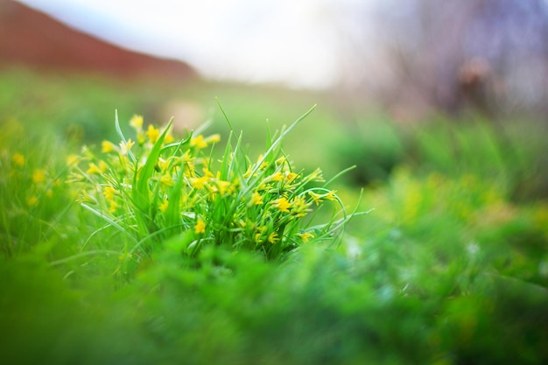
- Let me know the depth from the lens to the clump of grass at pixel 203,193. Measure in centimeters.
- About 56.3 cm
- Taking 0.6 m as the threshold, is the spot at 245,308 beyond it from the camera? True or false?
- False
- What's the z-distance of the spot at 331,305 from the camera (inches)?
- About 17.9 in
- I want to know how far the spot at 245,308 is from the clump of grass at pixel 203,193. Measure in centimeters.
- About 15.3 cm
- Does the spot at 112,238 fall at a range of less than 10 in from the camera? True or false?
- False
